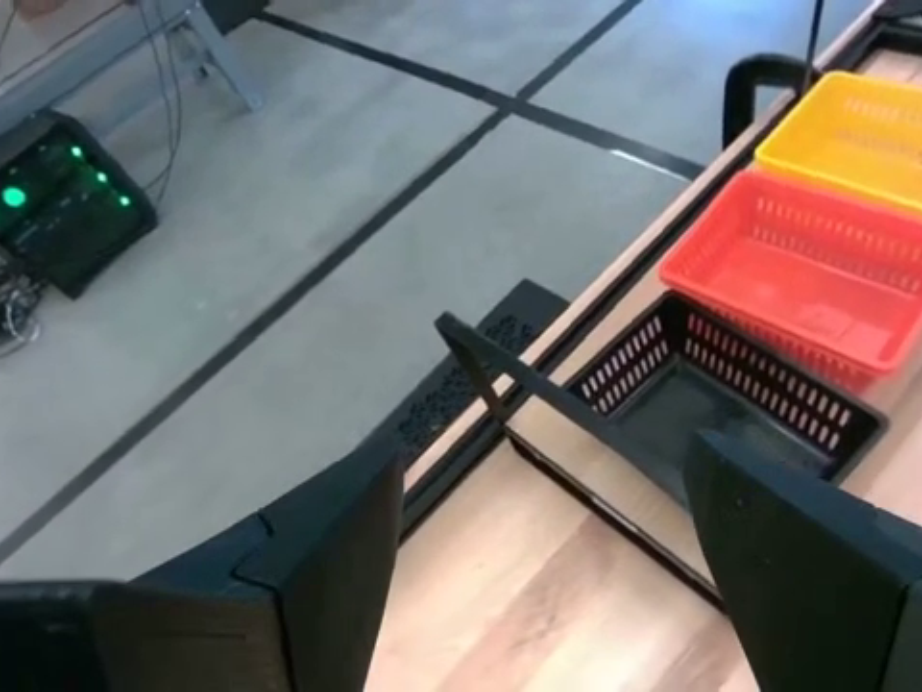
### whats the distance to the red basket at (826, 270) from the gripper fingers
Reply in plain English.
About 43.2 centimetres straight-line.

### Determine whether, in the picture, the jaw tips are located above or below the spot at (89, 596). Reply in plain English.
In the picture, the jaw tips are above the spot at (89, 596).

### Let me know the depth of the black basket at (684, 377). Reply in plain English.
It's 45.0 centimetres away.

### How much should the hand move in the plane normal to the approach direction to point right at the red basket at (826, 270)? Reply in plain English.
To center the red basket at (826, 270) on the tool axis, the gripper moves 24.2 centimetres to the right and 4.4 centimetres down.

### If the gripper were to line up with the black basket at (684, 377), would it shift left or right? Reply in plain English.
Right!

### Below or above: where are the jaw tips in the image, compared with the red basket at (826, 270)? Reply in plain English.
In the image, the jaw tips are below the red basket at (826, 270).

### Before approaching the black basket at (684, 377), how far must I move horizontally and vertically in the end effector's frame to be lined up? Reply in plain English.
It's 13.4 centimetres to the right and 11.6 centimetres down in the gripper's frame.

